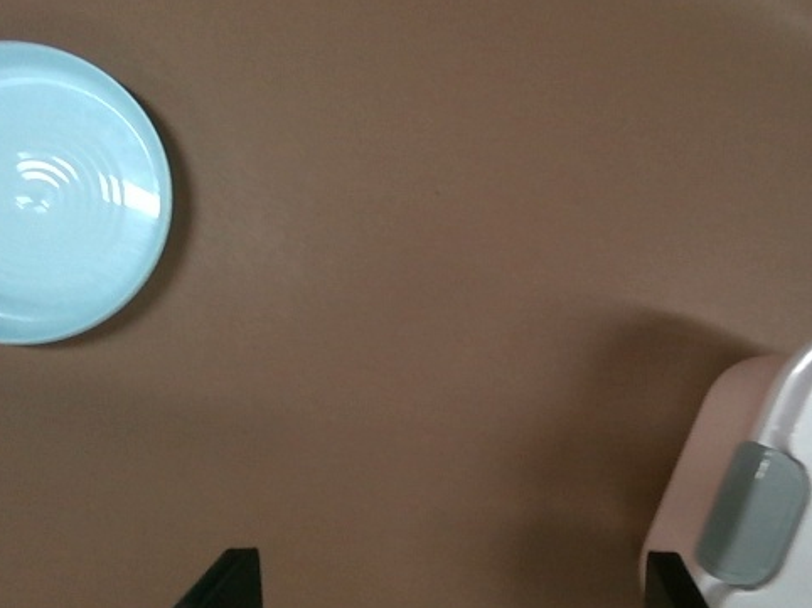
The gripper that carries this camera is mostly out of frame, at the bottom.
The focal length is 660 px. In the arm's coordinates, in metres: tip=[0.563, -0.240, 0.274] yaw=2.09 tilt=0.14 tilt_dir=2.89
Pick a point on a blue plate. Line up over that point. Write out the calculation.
Blue plate: pixel (59, 172)
Spot straight below the gripper: (439, 438)
Error right in the image: about -0.237 m
Error up in the image: about 0.179 m
Image right, in the arm's axes = (cos(yaw), sin(yaw)) = (cos(2.09), sin(2.09)) = (-0.496, 0.868)
Image up, in the arm's axes = (-sin(yaw), cos(yaw)) = (-0.868, -0.496)
Move = error right * image right + error up * image up = -0.237 * (-0.496, 0.868) + 0.179 * (-0.868, -0.496) = (-0.038, -0.294) m
Target = tip + move = (0.563, -0.240) + (-0.038, -0.294) = (0.525, -0.534) m
Distance to move = sqrt((-0.038)^2 + (-0.294)^2) = 0.296 m
Lined up before the move (within 0.02 m)? 0.296 >= 0.02, so no
